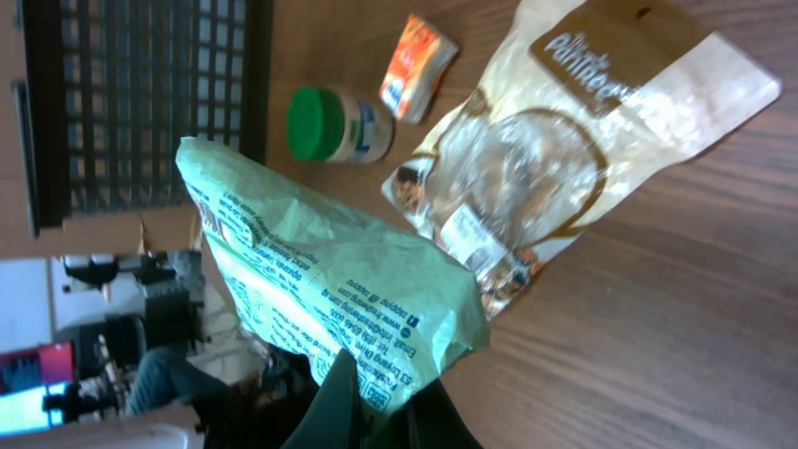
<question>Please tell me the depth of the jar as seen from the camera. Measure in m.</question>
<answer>Somewhere near 0.353 m.</answer>
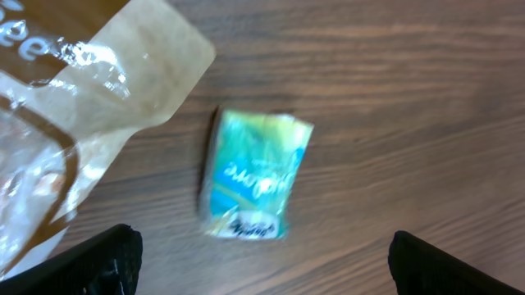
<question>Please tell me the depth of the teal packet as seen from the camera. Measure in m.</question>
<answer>Somewhere near 0.133 m.</answer>
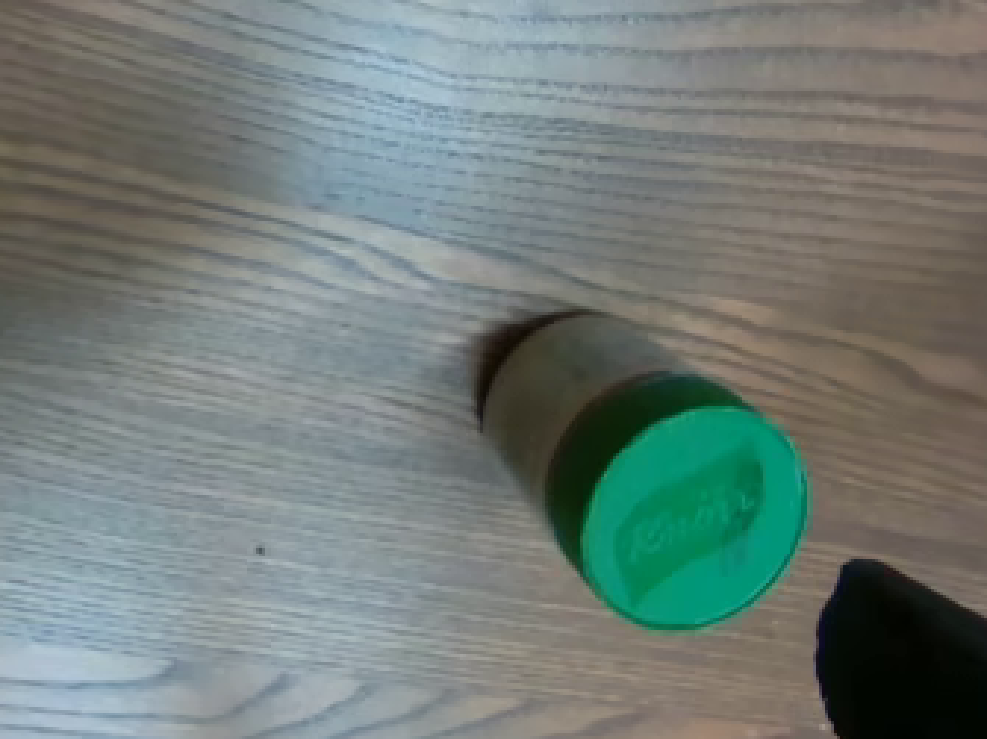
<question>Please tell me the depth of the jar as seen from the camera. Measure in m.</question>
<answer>Somewhere near 0.245 m.</answer>
